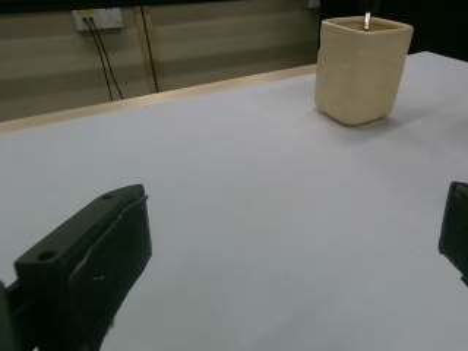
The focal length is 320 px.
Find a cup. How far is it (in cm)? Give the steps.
Pixel: (360, 57)
Endpoints: (348, 125), (366, 31)
Size in pixels = √((366 − 348)² + (125 − 31)²) = 96 px
Real size ≈ 10.2 cm
Distance = focal length × real size ÷ size in pixels = 320 × 10.2 ÷ 96 = 34.0 cm
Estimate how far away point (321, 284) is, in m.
0.204
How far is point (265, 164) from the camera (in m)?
0.318
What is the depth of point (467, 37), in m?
0.972
